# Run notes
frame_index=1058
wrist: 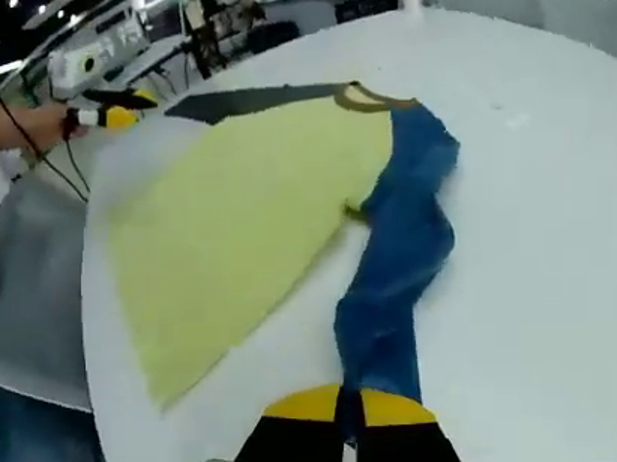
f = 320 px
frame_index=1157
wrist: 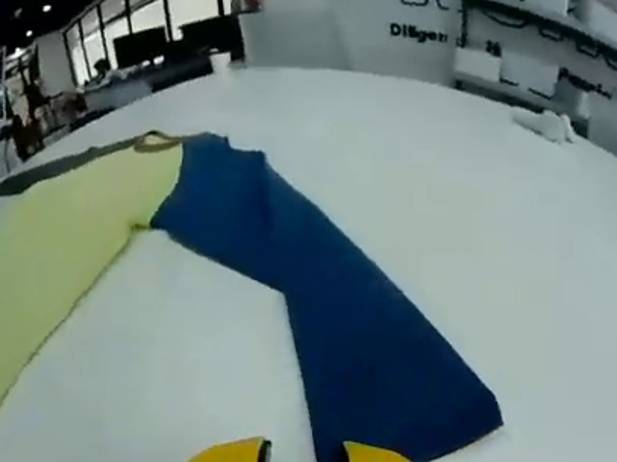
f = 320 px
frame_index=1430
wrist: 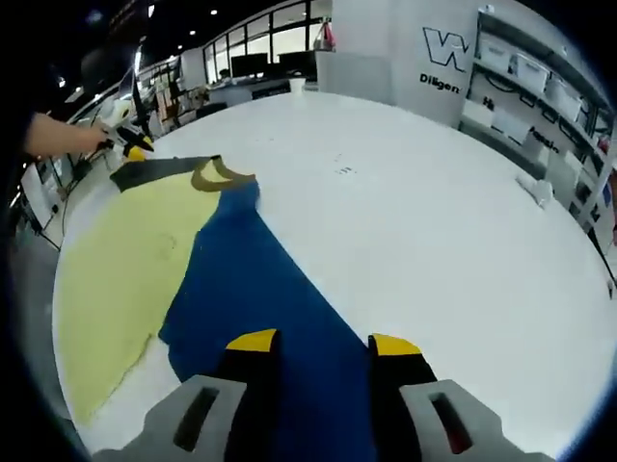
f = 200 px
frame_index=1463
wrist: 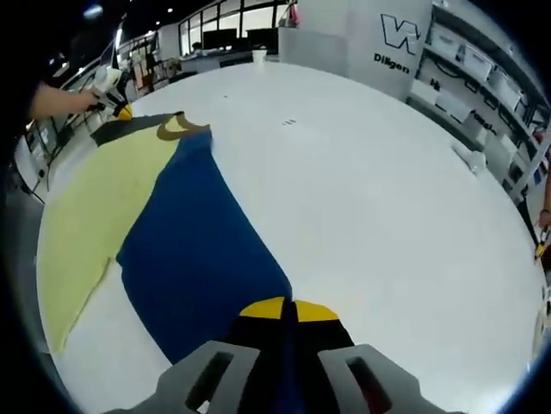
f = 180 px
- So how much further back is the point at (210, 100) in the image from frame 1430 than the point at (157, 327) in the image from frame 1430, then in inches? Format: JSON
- {"value_in": 74.9}
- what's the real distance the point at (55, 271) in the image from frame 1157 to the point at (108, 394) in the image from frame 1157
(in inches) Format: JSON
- {"value_in": 5.9}
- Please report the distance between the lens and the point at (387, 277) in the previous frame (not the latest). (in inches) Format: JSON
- {"value_in": 6.6}
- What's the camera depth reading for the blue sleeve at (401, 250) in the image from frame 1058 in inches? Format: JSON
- {"value_in": 8.7}
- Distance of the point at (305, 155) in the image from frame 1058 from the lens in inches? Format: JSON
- {"value_in": 14.6}
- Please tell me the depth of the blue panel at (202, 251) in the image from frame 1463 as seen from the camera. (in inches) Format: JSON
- {"value_in": 5.3}
